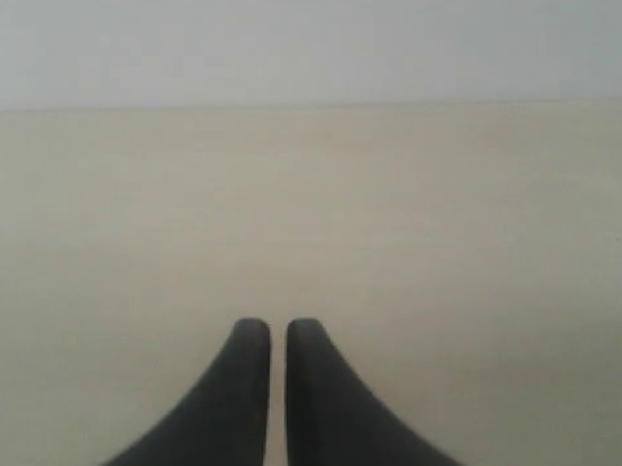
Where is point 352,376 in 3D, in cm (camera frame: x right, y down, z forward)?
(0.6, 2.1, 9.5)

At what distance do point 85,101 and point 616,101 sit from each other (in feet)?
1.864

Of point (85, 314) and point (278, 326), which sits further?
point (85, 314)

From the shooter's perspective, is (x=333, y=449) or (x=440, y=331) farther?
(x=440, y=331)

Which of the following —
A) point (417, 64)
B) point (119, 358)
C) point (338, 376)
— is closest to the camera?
point (338, 376)

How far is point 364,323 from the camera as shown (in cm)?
40.9

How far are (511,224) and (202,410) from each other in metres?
0.443

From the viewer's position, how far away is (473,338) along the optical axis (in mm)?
393

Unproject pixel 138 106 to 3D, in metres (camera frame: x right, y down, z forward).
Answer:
(-0.197, -0.144, 0.724)

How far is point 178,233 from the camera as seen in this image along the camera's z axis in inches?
19.97

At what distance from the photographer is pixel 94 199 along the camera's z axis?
1.842ft

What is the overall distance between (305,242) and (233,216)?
74 millimetres

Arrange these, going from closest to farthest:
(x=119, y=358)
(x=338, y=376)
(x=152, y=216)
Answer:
(x=338, y=376), (x=119, y=358), (x=152, y=216)

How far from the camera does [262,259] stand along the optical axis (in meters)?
0.473

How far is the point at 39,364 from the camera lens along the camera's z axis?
394mm

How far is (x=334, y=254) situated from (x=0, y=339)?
0.761ft

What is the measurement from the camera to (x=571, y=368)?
0.370 meters

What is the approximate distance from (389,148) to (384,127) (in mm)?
47

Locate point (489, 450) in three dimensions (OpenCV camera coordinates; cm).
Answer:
(8.8, 10.7, 32.7)

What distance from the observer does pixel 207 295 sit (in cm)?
44.1

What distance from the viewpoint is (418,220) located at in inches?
19.83

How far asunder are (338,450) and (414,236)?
421mm

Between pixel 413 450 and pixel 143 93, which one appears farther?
pixel 143 93
